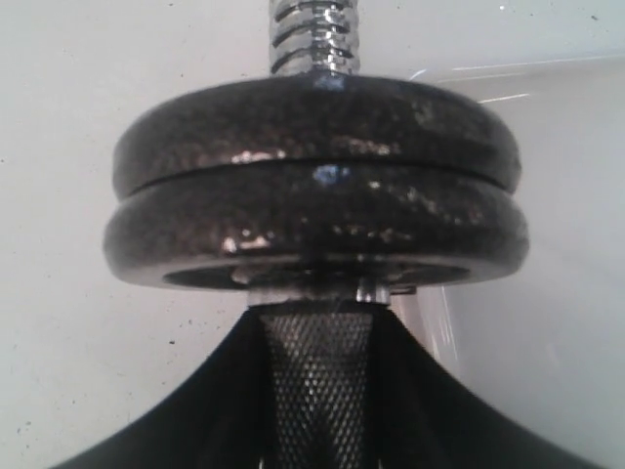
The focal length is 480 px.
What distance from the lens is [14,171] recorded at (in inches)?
8.03

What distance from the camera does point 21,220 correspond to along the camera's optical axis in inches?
7.70

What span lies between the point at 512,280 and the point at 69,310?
166mm

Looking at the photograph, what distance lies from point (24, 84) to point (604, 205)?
0.834 feet

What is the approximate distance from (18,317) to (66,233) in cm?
3.5

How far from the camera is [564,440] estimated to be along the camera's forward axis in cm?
16.1

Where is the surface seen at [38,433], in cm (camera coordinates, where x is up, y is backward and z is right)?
(-7.5, -16.6, -9.3)

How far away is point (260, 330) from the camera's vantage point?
0.297 feet

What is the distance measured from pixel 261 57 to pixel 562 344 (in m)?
0.173

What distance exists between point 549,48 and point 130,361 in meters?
0.220

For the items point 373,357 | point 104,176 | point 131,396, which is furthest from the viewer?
point 104,176

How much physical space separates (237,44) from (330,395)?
18.5 centimetres

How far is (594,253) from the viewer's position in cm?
18.5

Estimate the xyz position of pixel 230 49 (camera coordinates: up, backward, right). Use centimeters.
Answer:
(7.7, -22.7, -3.8)

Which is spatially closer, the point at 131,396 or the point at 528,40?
the point at 131,396

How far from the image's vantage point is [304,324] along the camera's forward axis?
0.087 m

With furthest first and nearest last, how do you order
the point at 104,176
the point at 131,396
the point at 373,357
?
the point at 104,176 > the point at 131,396 > the point at 373,357

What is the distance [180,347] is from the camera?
176mm

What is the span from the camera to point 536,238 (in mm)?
187

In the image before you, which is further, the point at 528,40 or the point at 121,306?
the point at 528,40

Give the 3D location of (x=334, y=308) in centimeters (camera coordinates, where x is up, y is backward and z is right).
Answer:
(-1.7, -8.7, 0.4)

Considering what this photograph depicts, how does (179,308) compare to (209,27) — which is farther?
(209,27)

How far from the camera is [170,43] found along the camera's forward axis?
0.229 metres
